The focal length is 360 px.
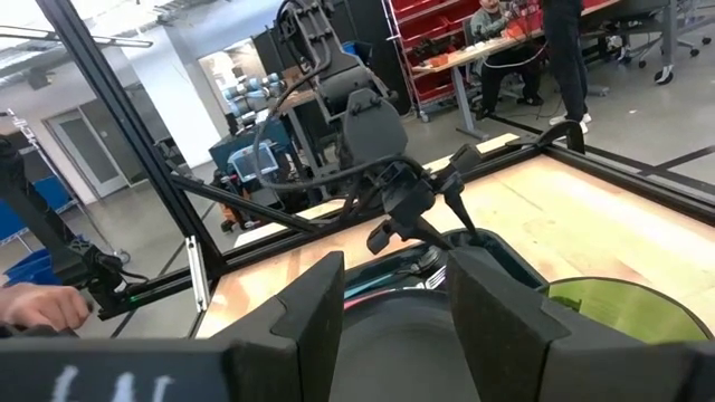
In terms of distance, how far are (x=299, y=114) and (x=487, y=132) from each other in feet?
4.548

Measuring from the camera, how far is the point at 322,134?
239.6cm

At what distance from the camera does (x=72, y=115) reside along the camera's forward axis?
12.442 feet

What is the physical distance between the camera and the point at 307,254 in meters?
0.650

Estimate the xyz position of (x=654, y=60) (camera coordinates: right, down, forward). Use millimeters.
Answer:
(2248, -1066, 2714)

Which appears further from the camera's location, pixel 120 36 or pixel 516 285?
pixel 120 36

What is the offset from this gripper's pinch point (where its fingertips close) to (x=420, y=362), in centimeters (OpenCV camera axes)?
(5.3, 14.6, 25.7)

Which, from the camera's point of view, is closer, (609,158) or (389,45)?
(609,158)

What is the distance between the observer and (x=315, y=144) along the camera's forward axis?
2397 mm

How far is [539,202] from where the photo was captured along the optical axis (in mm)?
546

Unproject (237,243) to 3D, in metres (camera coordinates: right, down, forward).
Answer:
(-0.255, 0.090, 0.761)

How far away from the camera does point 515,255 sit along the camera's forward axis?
0.448 m

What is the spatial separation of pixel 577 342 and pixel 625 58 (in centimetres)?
374.2

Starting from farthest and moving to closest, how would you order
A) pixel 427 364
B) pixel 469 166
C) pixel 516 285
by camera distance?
pixel 469 166 > pixel 427 364 > pixel 516 285

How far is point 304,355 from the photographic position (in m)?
0.061

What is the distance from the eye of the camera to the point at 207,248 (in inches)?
26.27

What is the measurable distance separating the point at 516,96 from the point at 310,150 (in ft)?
6.168

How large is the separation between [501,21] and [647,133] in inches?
46.49

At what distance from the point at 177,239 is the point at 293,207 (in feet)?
3.646

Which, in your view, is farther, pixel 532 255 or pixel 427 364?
pixel 532 255

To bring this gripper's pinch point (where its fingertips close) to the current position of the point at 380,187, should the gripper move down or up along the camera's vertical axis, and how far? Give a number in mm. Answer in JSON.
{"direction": "up", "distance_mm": 34}

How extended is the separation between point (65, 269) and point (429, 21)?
307.5cm

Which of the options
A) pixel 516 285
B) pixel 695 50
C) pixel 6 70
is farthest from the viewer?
pixel 6 70

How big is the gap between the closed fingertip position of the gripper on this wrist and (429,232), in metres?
0.353

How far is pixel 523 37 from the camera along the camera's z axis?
7.761 ft

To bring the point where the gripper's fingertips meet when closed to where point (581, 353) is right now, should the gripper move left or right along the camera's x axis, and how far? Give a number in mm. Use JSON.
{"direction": "right", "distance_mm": 21}

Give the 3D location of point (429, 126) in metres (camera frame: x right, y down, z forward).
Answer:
(0.635, -0.662, 3.216)
